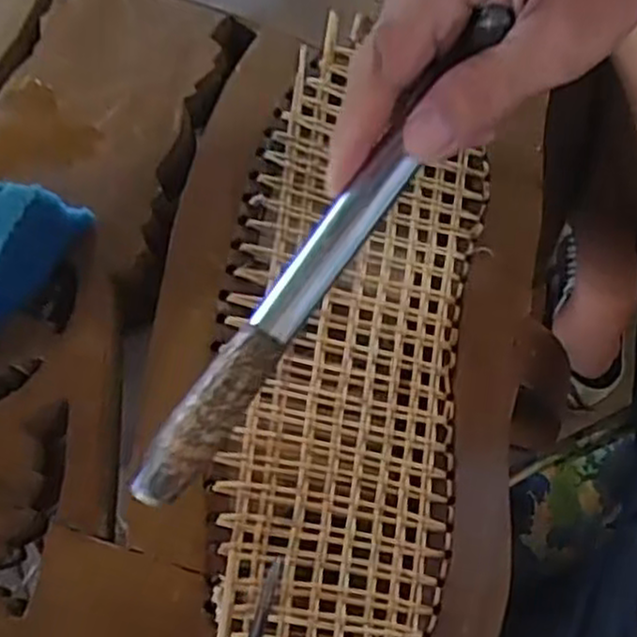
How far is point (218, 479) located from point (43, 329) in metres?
0.116

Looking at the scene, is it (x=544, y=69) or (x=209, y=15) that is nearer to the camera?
(x=544, y=69)

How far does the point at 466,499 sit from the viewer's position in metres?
0.402

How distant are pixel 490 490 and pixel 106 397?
0.212m

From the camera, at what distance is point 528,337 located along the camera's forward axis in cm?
44.8

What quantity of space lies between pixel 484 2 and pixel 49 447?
280mm

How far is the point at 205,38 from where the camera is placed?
1.509ft

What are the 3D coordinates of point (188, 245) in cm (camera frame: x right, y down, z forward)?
(-6.8, -3.7, 41.2)

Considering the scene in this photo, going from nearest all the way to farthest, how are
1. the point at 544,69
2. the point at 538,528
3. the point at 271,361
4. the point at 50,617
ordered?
the point at 544,69, the point at 271,361, the point at 50,617, the point at 538,528

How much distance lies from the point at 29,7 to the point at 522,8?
331 mm

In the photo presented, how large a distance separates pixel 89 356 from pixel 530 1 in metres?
0.261

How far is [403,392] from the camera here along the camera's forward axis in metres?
0.406

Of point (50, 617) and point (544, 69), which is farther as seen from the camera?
point (50, 617)

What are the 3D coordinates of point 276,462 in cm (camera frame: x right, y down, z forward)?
(-2.1, 7.4, 37.7)

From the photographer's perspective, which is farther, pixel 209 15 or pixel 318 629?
pixel 209 15

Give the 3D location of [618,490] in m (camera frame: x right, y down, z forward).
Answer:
(0.217, 0.123, 0.514)

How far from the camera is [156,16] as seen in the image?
1.543ft

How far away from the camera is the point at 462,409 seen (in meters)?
0.414

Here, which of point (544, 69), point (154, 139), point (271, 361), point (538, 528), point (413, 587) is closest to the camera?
point (544, 69)

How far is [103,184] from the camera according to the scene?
41.8 centimetres

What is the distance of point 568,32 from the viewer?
26.2 centimetres

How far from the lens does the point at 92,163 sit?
42.5 centimetres

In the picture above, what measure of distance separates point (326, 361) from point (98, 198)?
146 mm
